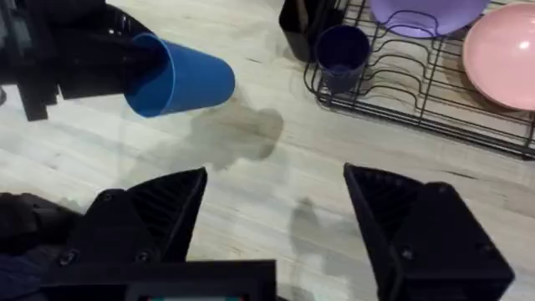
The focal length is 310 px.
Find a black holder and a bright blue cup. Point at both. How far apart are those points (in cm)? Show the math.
Black holder: at (471, 120), depth: about 49.9 cm
Bright blue cup: at (186, 84), depth: about 27.4 cm
Offset in the image plane: about 40.2 cm
Depth offset = 49.9 - 27.4 = 22.5 cm
Total distance = sqrt(offset in the image plane^2 + depth offset^2) = sqrt(40.2^2 + 22.5^2) = 46.1 cm
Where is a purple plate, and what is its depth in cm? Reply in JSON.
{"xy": [415, 17], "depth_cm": 51.8}
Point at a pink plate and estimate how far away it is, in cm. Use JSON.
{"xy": [498, 50], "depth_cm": 48.7}
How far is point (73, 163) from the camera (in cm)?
60.8
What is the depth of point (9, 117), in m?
0.654
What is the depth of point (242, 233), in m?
0.529
